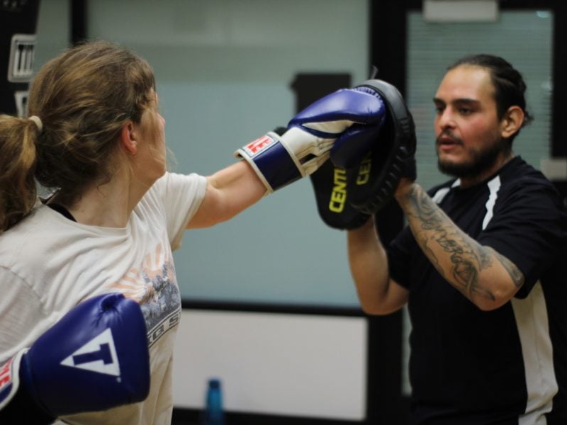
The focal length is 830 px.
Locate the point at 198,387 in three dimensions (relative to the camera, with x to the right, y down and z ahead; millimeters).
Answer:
(-410, 850, 4023)

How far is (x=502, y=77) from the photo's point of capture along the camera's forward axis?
78.6 inches

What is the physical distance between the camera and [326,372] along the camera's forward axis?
12.7ft

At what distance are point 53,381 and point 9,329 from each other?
0.14 meters

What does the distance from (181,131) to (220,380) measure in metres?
1.21

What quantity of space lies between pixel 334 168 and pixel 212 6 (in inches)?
84.7

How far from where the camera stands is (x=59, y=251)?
4.66 ft

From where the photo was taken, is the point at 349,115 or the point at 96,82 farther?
the point at 349,115

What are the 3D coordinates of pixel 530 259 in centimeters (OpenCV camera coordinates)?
(51, 10, 172)

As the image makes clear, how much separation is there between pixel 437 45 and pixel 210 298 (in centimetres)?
161

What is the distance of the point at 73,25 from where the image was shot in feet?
13.5

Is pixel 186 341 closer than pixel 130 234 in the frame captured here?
No

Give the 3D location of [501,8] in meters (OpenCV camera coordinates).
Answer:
(0.97, -0.91, 3.69)

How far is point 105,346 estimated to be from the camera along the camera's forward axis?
1.30 m

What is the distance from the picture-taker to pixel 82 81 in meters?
1.46

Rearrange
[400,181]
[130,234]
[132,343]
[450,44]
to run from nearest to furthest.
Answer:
[132,343], [130,234], [400,181], [450,44]

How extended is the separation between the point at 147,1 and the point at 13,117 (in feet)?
8.95

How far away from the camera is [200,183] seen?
1808mm

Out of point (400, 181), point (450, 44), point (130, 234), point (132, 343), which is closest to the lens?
point (132, 343)

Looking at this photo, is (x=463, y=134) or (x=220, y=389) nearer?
(x=463, y=134)

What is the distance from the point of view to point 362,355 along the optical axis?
3860mm

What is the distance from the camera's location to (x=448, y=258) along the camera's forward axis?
1.73 m

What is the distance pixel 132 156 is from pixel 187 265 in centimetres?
255
